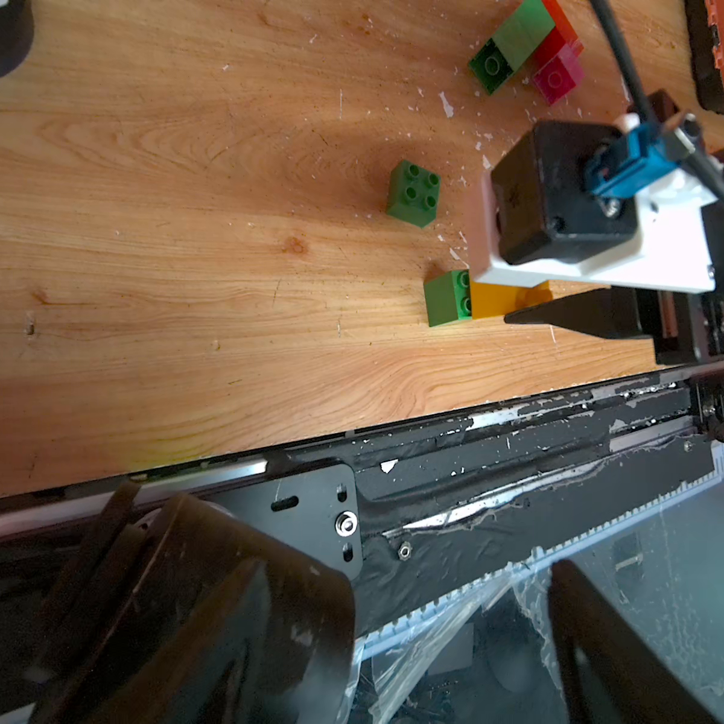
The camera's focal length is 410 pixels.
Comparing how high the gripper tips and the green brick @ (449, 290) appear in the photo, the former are lower.
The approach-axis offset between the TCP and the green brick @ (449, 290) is 19.7 cm.
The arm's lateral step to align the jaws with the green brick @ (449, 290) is 2.9 cm right.
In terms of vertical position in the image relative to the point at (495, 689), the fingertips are further up.
